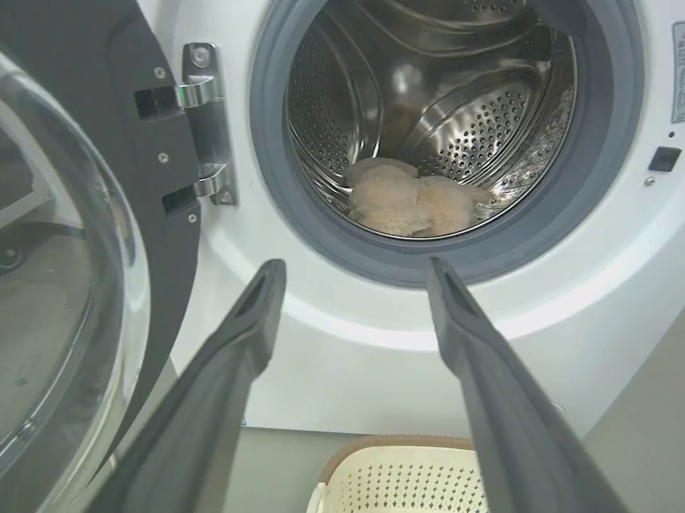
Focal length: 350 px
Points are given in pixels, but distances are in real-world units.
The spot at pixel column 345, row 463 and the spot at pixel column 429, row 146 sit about 53.0cm from each other.
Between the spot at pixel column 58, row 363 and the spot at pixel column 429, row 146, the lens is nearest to the spot at pixel column 58, row 363.
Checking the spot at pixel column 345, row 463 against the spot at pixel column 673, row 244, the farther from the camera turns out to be the spot at pixel column 345, row 463.
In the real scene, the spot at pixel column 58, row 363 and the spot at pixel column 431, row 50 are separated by 64.1cm, point to point.
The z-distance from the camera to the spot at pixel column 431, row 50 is 57.5cm.
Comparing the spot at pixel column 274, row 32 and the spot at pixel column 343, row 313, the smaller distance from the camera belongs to the spot at pixel column 274, row 32.
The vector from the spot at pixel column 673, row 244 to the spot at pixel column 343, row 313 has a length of 35.4cm.
